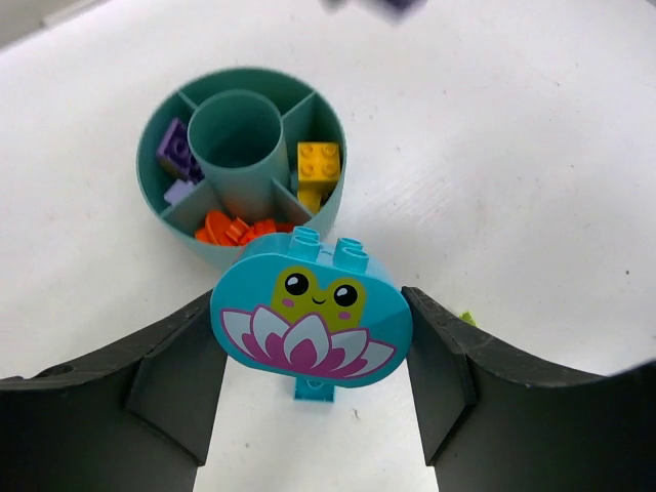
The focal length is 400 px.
What's the camera's distance to pixel [484, 407]?
Roughly 0.067 m

Figure out whether pixel [108, 201] or pixel [370, 410] is nearer the camera.
Pixel [370, 410]

What depth does the camera see pixel [202, 456] at?
Roughly 0.113 m

